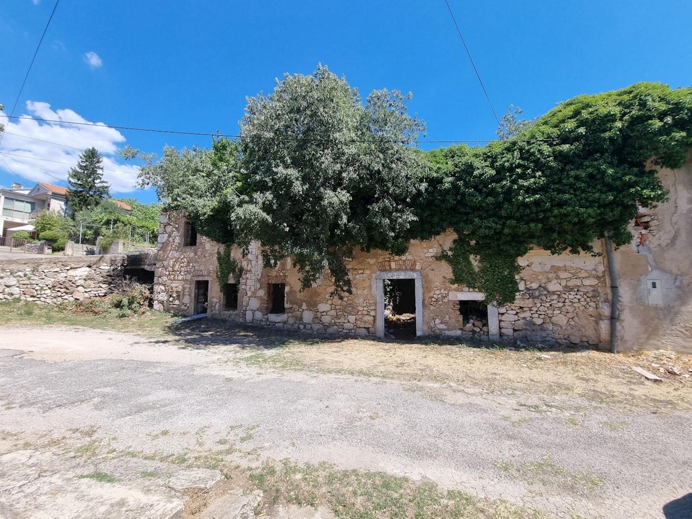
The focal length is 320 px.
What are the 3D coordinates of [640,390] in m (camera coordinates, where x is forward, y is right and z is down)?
(5.58, 5.19, 2.31)

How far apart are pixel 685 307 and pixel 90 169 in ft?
153

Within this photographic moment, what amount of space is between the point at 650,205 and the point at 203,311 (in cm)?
1562

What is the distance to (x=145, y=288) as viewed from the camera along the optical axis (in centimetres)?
1439

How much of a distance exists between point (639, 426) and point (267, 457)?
4.68 m

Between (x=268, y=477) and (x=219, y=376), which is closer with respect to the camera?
(x=268, y=477)

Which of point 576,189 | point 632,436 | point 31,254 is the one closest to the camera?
point 632,436

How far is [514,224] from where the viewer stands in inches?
336

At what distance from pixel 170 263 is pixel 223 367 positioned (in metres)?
9.54

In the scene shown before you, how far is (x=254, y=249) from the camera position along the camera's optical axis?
478 inches

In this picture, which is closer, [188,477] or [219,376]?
[188,477]

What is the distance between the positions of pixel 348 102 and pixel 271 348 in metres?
7.48

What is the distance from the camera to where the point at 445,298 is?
9664 millimetres

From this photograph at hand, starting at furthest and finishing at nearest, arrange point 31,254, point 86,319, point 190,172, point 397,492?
1. point 31,254
2. point 190,172
3. point 86,319
4. point 397,492

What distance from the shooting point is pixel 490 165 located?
8.84 metres

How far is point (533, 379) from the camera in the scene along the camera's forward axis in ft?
20.0

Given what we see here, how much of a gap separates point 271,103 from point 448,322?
8.30 meters

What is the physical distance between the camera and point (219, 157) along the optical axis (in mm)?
17078

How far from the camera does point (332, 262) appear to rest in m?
9.62

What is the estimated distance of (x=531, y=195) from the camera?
322 inches

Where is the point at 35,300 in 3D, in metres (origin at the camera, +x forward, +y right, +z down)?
(13.59, -13.33, 1.75)

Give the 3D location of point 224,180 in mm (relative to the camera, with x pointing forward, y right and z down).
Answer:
(11469, -4397, -2872)

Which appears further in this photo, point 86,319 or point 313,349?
point 86,319
